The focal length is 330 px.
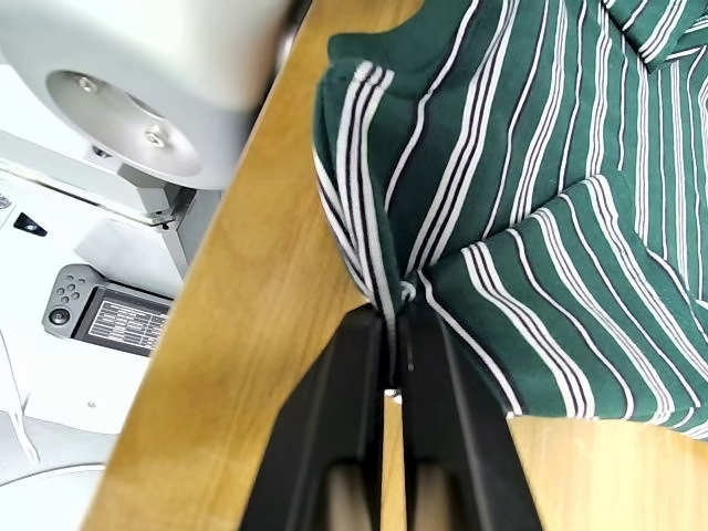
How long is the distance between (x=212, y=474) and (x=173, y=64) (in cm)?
14.3

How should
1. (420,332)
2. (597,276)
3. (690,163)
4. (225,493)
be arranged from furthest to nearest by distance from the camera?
(690,163), (597,276), (225,493), (420,332)

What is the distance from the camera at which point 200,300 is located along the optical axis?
0.378 ft

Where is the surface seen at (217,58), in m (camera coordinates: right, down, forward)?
(-0.054, -0.085, 0.127)

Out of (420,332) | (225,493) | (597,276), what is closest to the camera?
(420,332)

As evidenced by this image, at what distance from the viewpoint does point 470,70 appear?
0.486 ft

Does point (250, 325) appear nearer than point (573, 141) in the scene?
Yes

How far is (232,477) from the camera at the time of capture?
10.8 centimetres

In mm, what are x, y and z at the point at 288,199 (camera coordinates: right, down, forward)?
(-27, -31, 125)

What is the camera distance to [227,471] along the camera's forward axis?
0.11m

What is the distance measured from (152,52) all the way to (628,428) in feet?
0.87

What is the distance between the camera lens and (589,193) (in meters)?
0.17

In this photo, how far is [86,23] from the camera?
0.358 feet

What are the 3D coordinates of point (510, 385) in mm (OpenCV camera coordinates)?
(49, 34, 112)

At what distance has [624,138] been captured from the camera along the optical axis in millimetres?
195

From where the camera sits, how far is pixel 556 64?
174 mm

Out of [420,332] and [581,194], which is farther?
[581,194]

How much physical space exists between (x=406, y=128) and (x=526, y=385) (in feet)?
0.34

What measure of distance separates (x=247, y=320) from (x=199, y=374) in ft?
0.07

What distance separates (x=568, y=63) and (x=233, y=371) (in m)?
0.22

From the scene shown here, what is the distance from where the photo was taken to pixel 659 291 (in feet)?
0.60

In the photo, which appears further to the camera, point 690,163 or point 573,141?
point 690,163
